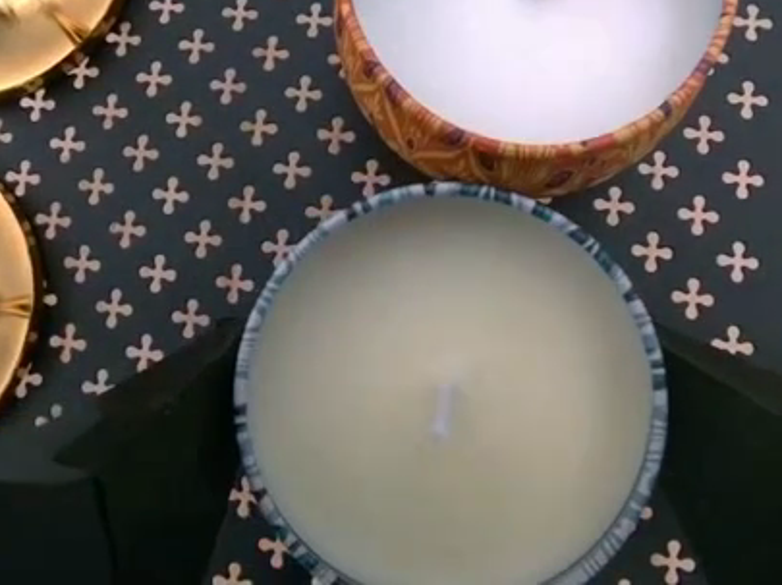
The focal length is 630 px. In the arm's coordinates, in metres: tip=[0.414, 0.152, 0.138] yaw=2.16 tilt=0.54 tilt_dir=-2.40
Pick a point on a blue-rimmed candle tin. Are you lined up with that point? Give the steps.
Blue-rimmed candle tin: pixel (445, 396)
Going straight down, the gripper lands at: (445, 352)
Offset right in the picture: about 0.000 m
Offset up in the picture: about -0.007 m
Picture right, in the arm's axes = (cos(yaw), sin(yaw)) = (cos(2.16), sin(2.16)) = (-0.556, 0.831)
Picture up, in the arm's axes = (-sin(yaw), cos(yaw)) = (-0.831, -0.556)
Move = offset right * picture right + offset up * picture up = 0.000 * (-0.556, 0.831) + (-0.007) * (-0.831, -0.556) = (0.006, 0.004) m
New position = tip + move = (0.414, 0.152) + (0.006, 0.004) = (0.420, 0.156) m
Distance to move = sqrt(0.006^2 + 0.004^2) = 0.007 m
Lined up (within 0.02 m)? 0.007 < 0.02, so yes
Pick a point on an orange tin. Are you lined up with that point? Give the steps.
Orange tin: pixel (537, 33)
Going straight down, the gripper lands at: (445, 352)
Offset right in the picture: about 0.015 m
Offset up in the picture: about 0.045 m
Picture right, in the arm's axes = (cos(yaw), sin(yaw)) = (cos(2.16), sin(2.16)) = (-0.556, 0.831)
Picture up, in the arm's axes = (-sin(yaw), cos(yaw)) = (-0.831, -0.556)
Move = offset right * picture right + offset up * picture up = 0.015 * (-0.556, 0.831) + 0.045 * (-0.831, -0.556) = (-0.046, -0.013) m
New position = tip + move = (0.414, 0.152) + (-0.046, -0.013) = (0.368, 0.139) m
Distance to move = sqrt((-0.046)^2 + (-0.013)^2) = 0.048 m
Lined up (within 0.02 m)? 0.048 >= 0.02, so no
